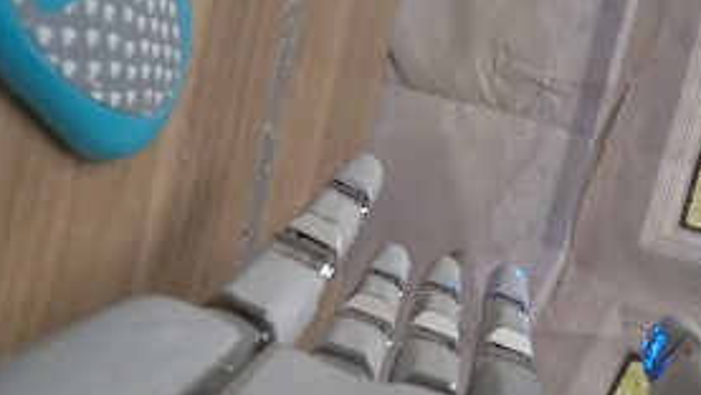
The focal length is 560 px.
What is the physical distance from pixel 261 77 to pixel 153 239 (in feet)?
0.274

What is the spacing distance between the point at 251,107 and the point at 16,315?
120 millimetres

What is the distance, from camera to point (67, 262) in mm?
148

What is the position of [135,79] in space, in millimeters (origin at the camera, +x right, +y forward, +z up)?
(-45, 140, 23)

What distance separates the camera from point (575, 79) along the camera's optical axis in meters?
0.479

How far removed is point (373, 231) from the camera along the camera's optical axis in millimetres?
513

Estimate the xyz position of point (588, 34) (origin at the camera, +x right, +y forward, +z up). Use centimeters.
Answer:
(21.2, 47.7, 13.4)

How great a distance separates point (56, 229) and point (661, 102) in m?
0.473

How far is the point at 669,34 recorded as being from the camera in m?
0.461

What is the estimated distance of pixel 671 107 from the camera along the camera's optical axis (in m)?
0.459

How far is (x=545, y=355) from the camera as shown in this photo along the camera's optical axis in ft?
1.559

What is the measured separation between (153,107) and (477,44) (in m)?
0.403

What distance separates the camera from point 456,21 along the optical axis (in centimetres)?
50.8

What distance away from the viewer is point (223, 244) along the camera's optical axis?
0.774 ft

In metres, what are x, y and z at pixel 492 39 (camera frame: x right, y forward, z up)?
(0.130, 0.500, 0.130)

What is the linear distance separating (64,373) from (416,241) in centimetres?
44.4

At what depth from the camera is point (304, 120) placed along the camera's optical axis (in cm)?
30.8
